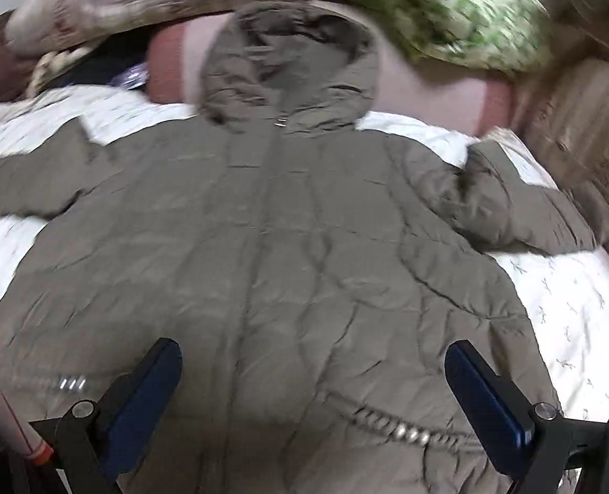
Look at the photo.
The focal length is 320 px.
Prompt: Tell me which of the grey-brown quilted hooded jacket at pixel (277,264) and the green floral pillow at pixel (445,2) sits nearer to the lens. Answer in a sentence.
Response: Looking at the grey-brown quilted hooded jacket at pixel (277,264) and the green floral pillow at pixel (445,2), what sits nearer the lens is the grey-brown quilted hooded jacket.

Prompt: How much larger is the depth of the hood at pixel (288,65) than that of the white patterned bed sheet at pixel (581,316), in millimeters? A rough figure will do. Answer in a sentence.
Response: The depth of the hood at pixel (288,65) exceeds that of the white patterned bed sheet at pixel (581,316) by 219 millimeters.

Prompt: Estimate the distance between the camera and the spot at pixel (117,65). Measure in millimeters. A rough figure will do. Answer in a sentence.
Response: The spot at pixel (117,65) appears at a camera distance of 578 millimeters.

